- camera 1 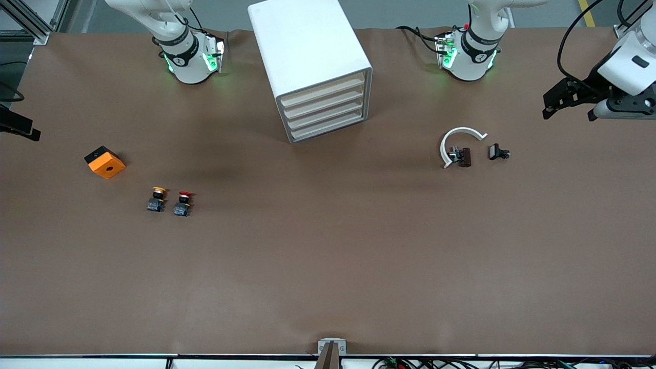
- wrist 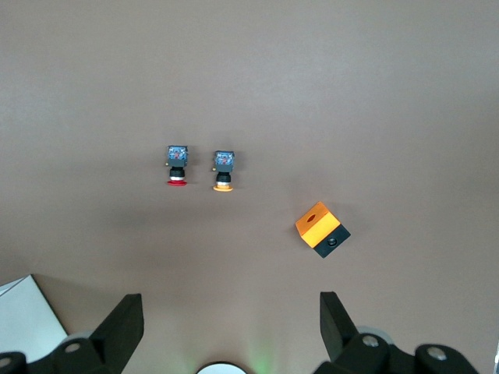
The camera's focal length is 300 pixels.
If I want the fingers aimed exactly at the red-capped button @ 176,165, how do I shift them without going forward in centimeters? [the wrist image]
12.7 cm to the left and 5.5 cm up
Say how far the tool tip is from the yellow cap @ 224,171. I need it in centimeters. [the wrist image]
42.7 cm
